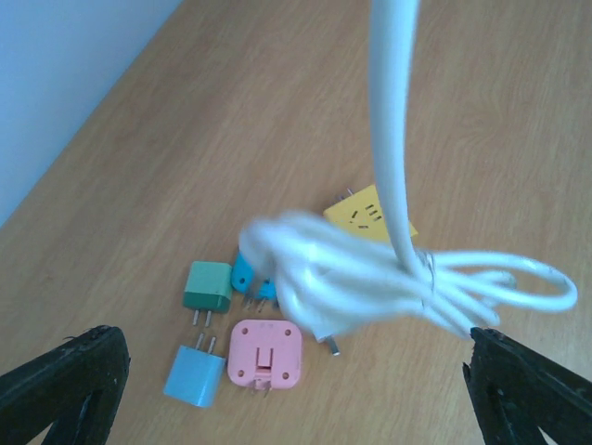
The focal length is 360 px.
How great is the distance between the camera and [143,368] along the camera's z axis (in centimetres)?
34.7

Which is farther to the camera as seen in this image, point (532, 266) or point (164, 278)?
point (164, 278)

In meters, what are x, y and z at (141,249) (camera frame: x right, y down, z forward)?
(-0.171, 0.030, 0.399)

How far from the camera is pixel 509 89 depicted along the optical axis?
1.333ft

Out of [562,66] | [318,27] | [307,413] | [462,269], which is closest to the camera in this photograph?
[307,413]

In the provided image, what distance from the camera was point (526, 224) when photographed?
34.5 cm

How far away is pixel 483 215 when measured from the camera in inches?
13.95

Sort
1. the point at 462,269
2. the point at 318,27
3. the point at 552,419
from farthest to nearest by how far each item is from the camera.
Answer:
the point at 318,27, the point at 462,269, the point at 552,419

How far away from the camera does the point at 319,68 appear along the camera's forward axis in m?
0.464

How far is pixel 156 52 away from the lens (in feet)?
1.728

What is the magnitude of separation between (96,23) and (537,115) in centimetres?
54.8

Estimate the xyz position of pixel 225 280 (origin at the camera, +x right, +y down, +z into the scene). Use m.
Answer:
(-0.067, 0.054, 0.343)

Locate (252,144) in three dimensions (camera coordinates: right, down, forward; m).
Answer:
(-0.051, -0.093, 0.432)

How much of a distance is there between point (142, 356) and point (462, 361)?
0.294m

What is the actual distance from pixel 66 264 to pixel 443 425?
412 millimetres

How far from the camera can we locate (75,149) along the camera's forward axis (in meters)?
0.475

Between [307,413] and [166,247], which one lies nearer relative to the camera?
[307,413]

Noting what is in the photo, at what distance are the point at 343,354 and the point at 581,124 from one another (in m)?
0.340

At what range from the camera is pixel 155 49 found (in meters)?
0.529

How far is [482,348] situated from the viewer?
0.282 feet

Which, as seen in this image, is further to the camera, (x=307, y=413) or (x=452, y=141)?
(x=452, y=141)

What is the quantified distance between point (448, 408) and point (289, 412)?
0.132 meters

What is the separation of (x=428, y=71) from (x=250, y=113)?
222 millimetres
